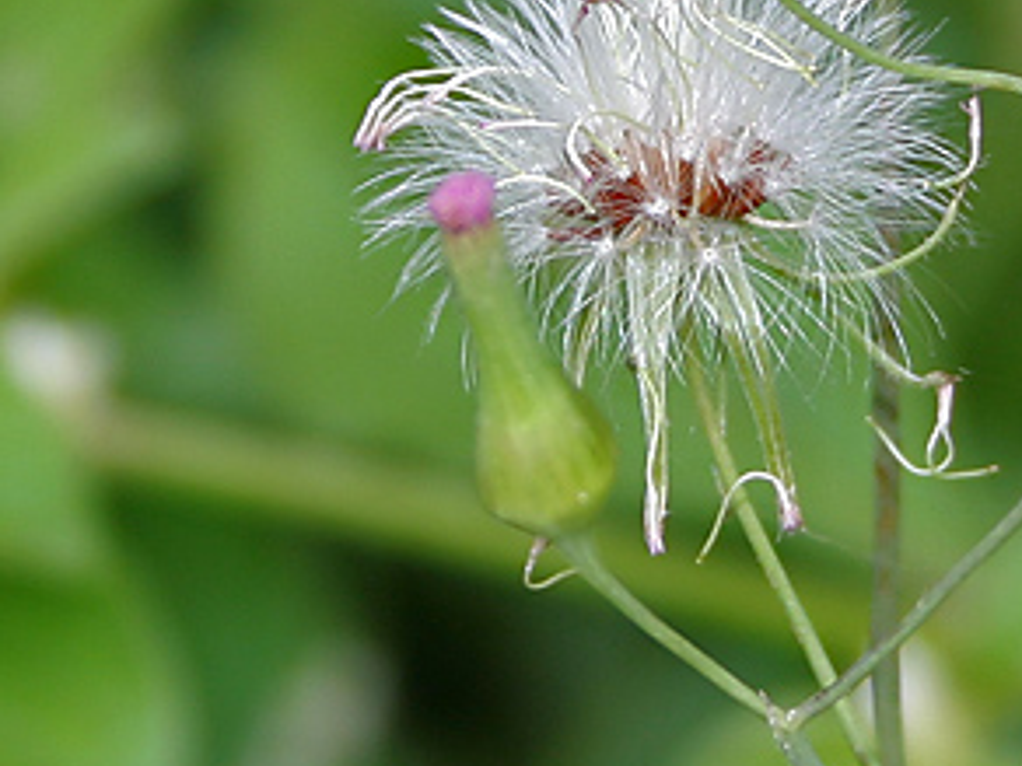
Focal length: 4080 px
Of the two, the green stem at pixel (x=362, y=501) and the white feathery seed at pixel (x=673, y=159), the one nearest the camera is the white feathery seed.
